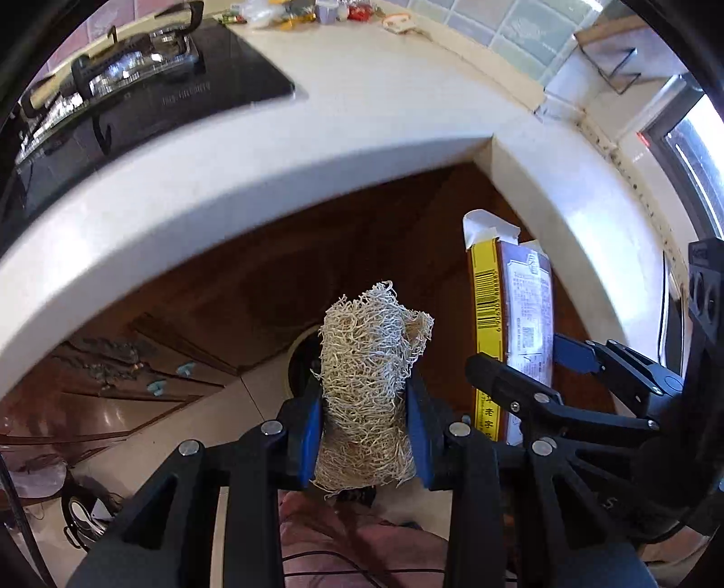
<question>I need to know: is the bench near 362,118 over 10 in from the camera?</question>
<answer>no</answer>
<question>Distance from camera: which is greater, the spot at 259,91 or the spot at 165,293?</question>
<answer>the spot at 165,293</answer>
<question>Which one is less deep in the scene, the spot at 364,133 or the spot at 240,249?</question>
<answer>the spot at 364,133</answer>
